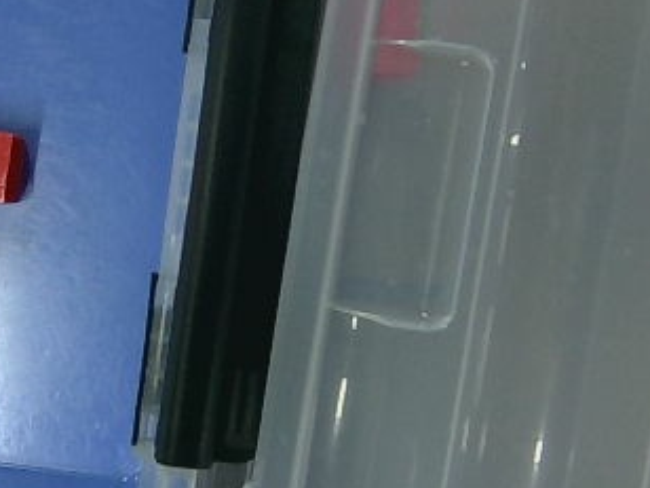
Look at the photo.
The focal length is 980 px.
Question: the depth at the spot at column 224, row 343?
Answer: ~28.9 centimeters

Question: Can you tell how far the spot at column 112, row 222 is from the camera?
Answer: ~45.1 centimeters

Question: Camera-to-spot at column 288, row 244 range?
Answer: ~29.9 centimeters

Question: Report the point-to-point distance between the spot at column 112, row 222 and the spot at column 129, row 284.
Answer: ~3.0 centimeters

Question: Looking at this photo, what's the depth of the spot at column 129, row 284?
Answer: ~45.4 centimeters

